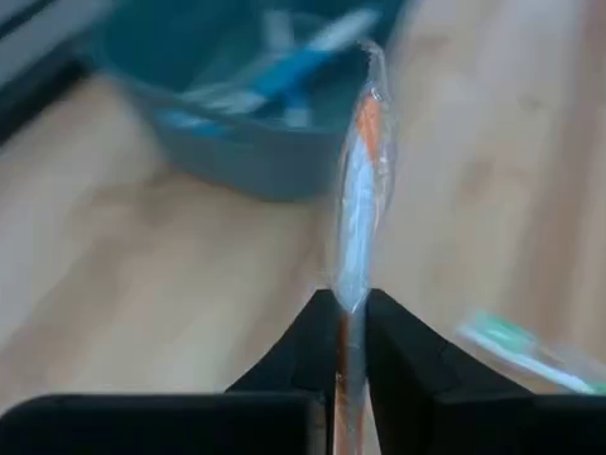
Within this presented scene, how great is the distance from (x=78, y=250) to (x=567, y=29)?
0.428 metres

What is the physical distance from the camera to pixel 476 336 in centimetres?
21.7

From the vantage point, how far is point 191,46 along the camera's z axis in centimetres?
29.3

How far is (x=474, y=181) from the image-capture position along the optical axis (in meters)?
0.269

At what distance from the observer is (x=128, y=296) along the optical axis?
0.224 meters

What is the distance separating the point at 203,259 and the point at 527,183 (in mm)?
215

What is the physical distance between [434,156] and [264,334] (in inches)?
6.51

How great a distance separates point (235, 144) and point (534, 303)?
7.41 inches

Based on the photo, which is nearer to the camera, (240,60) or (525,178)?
(525,178)

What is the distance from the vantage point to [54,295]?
0.223 metres

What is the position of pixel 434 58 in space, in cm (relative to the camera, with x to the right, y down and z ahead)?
(10.8, -13.7, 33.0)

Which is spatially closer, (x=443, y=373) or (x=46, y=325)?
(x=443, y=373)

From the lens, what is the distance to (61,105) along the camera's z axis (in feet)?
0.954

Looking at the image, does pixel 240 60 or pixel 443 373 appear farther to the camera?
pixel 240 60

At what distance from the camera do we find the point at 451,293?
229 millimetres

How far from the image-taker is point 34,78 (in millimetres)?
285

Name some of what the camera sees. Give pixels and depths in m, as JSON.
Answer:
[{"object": "wrapped orange toothbrush", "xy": [355, 207], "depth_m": 0.110}]

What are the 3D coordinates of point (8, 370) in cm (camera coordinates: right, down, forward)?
(-14.5, 7.0, 20.3)
